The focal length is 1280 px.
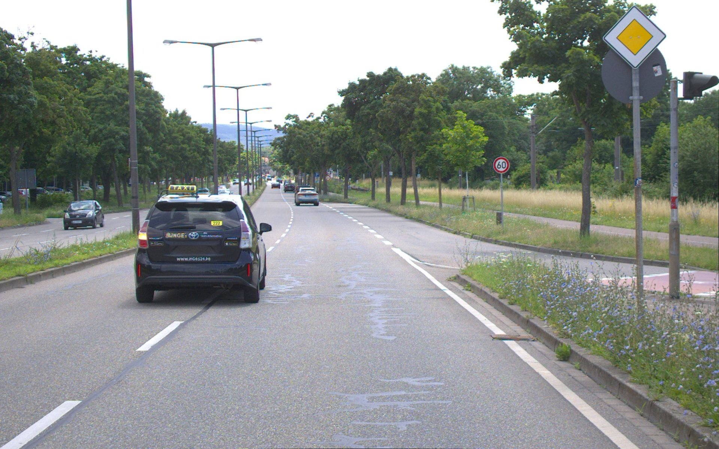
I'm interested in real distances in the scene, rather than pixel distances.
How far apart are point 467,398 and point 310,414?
140 centimetres

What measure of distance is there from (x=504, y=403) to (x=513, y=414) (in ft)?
1.48

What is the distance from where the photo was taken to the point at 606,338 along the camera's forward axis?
12.0m

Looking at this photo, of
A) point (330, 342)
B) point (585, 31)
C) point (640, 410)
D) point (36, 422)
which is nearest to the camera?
point (36, 422)

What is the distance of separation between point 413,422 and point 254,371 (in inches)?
115

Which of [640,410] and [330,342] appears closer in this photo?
[640,410]

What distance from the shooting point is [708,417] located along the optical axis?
8309 mm

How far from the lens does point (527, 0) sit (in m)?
39.6

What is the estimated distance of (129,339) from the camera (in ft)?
45.9

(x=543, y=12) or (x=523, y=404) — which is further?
(x=543, y=12)

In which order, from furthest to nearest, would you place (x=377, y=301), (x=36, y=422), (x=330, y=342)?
(x=377, y=301)
(x=330, y=342)
(x=36, y=422)

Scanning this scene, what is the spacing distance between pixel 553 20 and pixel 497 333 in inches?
1057

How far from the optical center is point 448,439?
8.31 metres

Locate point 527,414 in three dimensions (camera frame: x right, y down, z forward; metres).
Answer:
(1.23, 1.40, 9.29)

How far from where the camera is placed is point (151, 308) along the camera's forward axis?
1750cm

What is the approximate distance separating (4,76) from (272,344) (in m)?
60.0

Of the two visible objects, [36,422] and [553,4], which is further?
[553,4]

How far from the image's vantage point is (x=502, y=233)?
46822mm

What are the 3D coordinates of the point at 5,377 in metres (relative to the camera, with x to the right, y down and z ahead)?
(-3.01, 1.35, 11.01)

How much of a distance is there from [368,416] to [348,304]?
9.46m

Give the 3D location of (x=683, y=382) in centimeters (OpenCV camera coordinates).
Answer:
(230, 114, 903)

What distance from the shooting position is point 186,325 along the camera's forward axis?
604 inches

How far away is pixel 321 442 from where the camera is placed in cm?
817
